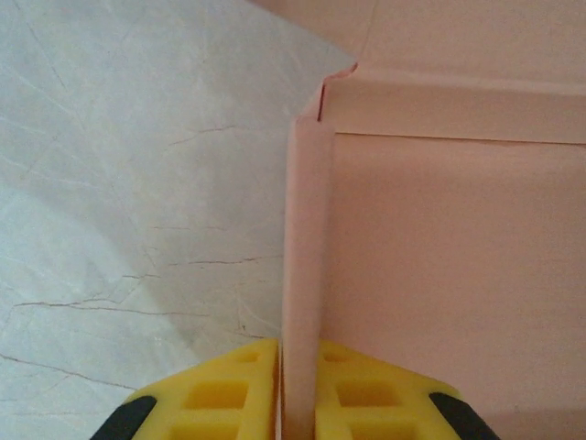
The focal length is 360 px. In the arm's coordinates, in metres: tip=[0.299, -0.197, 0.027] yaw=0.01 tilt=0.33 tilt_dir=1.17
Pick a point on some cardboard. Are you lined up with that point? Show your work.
Cardboard: at (436, 242)
Spot straight below the gripper: (290, 357)
Offset right in the image ≈ 0.042 m
Offset up in the image ≈ 0.027 m
Image right, in the arm's axes = (cos(yaw), sin(yaw)) = (cos(0.01), sin(0.01)) = (1.000, 0.010)
Image up, in the arm's axes = (-sin(yaw), cos(yaw)) = (-0.010, 1.000)
Move = offset right · image right + offset up · image up = 0.042 · (1.000, 0.010) + 0.027 · (-0.010, 1.000) = (0.042, 0.027) m
Target = tip + move = (0.299, -0.197) + (0.042, 0.027) = (0.341, -0.170) m
Distance to move = √(0.042² + 0.027²) = 0.050 m
Lined up (within 0.02 m)? 0.050 ≥ 0.02, so no
